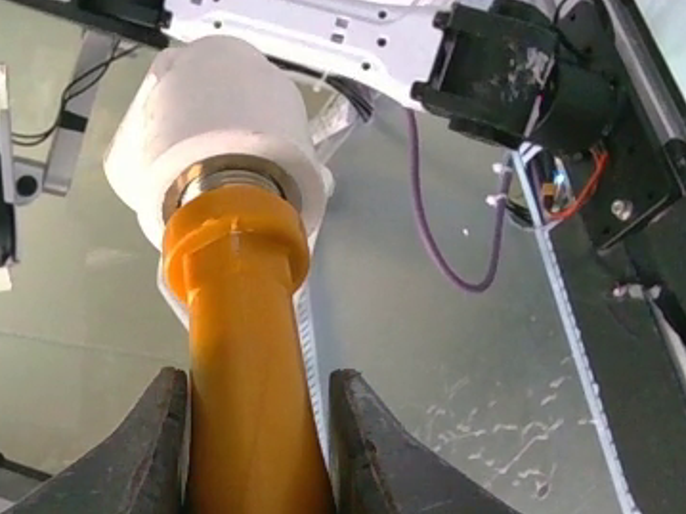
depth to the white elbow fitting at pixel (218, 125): 15.4 cm
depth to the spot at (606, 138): 59.9 cm
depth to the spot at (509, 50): 53.6 cm
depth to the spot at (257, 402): 11.9 cm
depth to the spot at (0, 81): 70.4 cm
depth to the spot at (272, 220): 14.5 cm
